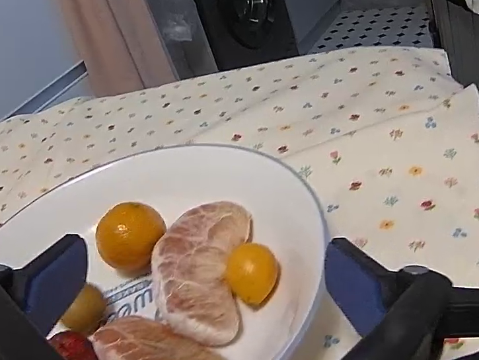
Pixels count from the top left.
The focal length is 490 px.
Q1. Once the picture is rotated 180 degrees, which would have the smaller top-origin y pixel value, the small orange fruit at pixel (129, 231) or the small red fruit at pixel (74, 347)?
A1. the small red fruit

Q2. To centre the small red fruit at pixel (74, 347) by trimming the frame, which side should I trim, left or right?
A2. right

